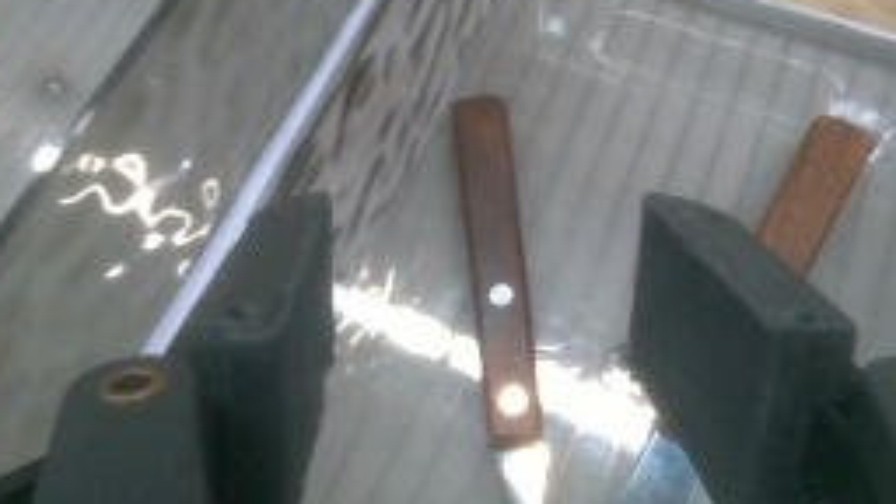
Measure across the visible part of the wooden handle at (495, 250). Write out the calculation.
Physical span ≈ 9.3 cm
Opposite edges: (478, 100), (517, 444)
Span in pixels = sqrt((517 - 478)^2 + (444 - 100)^2) = 346 px
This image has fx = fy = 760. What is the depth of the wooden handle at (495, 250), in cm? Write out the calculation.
Depth = focal length * physical span / span in pixels = 760 * 9.3 / 346 = 20.4 cm
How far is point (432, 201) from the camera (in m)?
0.220
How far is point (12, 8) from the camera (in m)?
0.258
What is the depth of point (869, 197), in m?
0.212
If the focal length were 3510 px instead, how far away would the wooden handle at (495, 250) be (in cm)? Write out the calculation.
Depth = focal length * physical span / span in pixels = 3510 * 9.3 / 346 = 94.3 cm
